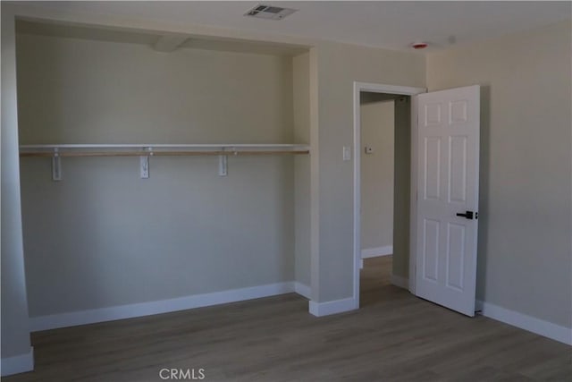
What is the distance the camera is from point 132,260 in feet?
13.5

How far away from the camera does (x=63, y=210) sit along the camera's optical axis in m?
3.83

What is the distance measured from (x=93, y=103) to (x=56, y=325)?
185 centimetres

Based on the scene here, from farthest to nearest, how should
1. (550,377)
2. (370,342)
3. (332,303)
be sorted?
(332,303)
(370,342)
(550,377)

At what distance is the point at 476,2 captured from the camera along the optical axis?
3.00 meters

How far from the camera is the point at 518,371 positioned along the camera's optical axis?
3.05 meters

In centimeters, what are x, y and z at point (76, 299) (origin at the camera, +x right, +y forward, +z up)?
(-175, 391, -90)

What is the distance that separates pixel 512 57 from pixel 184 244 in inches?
127

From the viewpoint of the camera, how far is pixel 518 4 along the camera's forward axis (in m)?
3.03

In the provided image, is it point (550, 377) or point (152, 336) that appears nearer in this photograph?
point (550, 377)

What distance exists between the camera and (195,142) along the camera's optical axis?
4.32 metres

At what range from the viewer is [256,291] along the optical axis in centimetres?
467

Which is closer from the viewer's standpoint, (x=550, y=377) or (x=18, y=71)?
(x=550, y=377)

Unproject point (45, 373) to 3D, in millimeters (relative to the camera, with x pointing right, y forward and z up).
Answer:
(-1569, 3049, -1188)

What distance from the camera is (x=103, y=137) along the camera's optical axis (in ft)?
13.0

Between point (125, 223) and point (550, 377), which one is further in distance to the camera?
point (125, 223)

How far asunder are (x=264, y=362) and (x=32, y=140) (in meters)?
2.50

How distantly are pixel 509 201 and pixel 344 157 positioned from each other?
4.64ft

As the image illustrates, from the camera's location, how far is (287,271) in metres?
4.84

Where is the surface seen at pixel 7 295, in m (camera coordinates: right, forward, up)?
(-1.77, 2.98, -0.67)

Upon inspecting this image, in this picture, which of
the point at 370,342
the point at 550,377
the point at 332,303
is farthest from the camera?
the point at 332,303

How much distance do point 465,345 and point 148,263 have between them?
2694mm

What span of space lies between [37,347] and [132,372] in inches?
36.2
